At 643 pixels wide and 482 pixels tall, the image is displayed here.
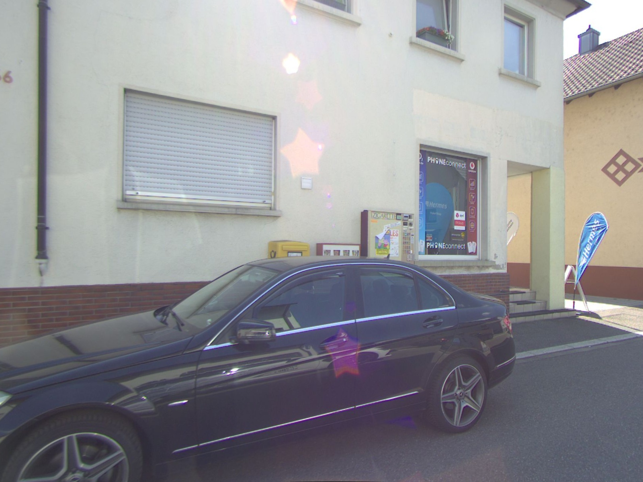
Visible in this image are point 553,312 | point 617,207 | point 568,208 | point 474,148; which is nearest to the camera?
point 474,148

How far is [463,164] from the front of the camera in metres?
7.93

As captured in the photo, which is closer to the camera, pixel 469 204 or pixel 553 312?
pixel 469 204

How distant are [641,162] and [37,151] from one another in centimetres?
1449

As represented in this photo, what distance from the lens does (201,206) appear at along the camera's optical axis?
530cm

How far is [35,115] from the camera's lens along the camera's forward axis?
4.54 m

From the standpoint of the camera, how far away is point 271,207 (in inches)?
226

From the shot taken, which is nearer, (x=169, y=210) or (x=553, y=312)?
(x=169, y=210)

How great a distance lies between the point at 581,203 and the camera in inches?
507

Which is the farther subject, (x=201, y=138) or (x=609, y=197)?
(x=609, y=197)

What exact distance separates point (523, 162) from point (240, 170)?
642 cm

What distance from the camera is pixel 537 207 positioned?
9005 millimetres

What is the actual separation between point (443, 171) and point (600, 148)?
210 inches

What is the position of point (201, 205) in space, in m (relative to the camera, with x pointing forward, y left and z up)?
(5.31, 1.58, 0.45)

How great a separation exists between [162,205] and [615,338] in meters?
7.69

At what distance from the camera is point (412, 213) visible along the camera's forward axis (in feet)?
22.9

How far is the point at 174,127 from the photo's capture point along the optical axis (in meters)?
5.32

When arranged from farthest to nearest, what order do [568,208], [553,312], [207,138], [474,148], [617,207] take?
[568,208] → [617,207] → [553,312] → [474,148] → [207,138]

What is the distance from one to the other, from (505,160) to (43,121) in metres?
8.09

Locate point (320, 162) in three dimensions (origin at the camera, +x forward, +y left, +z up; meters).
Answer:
(6.14, 0.01, 1.17)

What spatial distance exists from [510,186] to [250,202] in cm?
1272

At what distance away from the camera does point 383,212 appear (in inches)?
250

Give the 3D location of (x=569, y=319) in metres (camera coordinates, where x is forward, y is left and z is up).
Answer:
(7.89, -5.09, -1.55)
